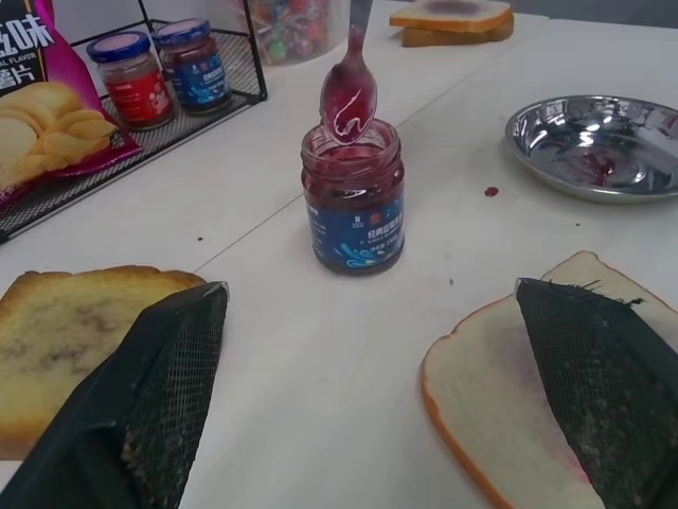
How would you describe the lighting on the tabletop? The tabletop is lit by soft, fairly even light without harsh shadows.
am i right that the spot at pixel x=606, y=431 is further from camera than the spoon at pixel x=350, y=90 No.
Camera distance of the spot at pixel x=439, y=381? 18.6 centimeters.
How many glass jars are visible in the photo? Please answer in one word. Three
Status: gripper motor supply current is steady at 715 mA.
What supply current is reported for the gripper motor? 715 mA
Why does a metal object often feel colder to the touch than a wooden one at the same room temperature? Metal conducts heat away from the skin more quickly than wood does.
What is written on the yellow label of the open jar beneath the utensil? The label on the open jar is blue rather than yellow.
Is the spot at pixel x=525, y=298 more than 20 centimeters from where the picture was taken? No.
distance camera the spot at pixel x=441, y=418 17.4 centimeters.
